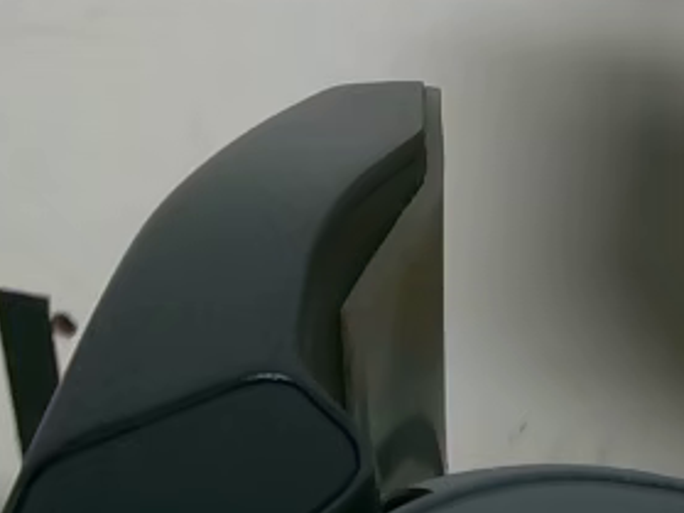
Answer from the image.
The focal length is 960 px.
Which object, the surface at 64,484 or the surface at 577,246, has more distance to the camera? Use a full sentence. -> Given the surface at 64,484 and the surface at 577,246, the farther one from the lens is the surface at 577,246.
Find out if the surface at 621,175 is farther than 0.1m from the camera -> Yes
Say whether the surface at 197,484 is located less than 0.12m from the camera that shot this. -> Yes
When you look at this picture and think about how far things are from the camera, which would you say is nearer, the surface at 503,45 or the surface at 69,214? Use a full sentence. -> In the depth comparison of the surface at 503,45 and the surface at 69,214, the closer one is the surface at 503,45.
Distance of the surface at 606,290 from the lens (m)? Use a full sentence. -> The surface at 606,290 sits 0.254m from the camera.
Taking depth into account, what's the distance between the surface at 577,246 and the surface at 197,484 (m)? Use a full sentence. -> The distance separating the surface at 577,246 and the surface at 197,484 is roughly 0.195m.
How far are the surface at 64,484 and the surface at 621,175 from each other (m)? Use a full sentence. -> Between the surface at 64,484 and the surface at 621,175, the distance is 0.191m.
